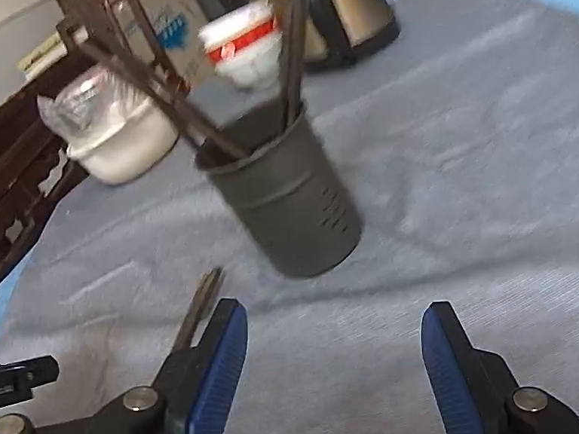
Q1. How much jaw opening does the dark grey cylindrical utensil cup require? Use millimetres.
A1. roughly 67 millimeters

Q2. Longest visible extent of the dark grey cylindrical utensil cup? Use millimetres.
A2. roughly 122 millimeters

Q3. If I'm looking through this camera, how far away is the dark grey cylindrical utensil cup? Use millimetres.
A3. roughly 272 millimeters

